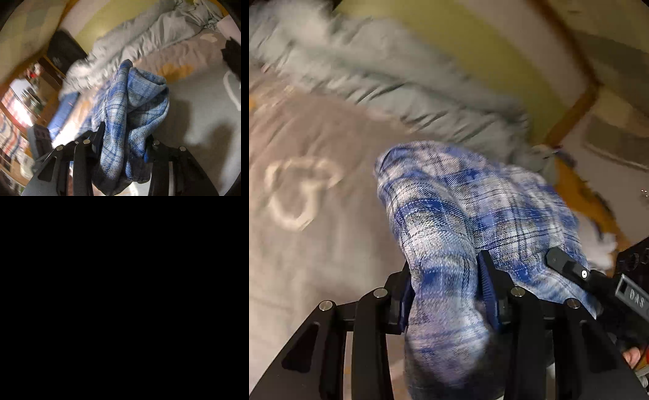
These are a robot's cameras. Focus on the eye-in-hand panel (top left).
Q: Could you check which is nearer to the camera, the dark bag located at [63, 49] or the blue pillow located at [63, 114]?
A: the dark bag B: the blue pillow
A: B
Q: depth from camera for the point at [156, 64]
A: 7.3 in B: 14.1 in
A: B
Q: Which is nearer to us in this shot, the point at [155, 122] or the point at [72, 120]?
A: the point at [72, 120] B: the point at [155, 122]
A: B
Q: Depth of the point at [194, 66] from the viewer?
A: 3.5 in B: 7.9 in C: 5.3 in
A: B
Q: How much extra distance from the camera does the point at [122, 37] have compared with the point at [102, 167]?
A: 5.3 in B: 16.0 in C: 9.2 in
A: B
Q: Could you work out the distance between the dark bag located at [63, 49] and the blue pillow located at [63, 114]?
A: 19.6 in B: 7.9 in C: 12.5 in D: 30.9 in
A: D
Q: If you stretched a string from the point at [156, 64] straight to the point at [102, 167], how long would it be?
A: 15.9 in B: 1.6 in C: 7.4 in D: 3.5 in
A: A
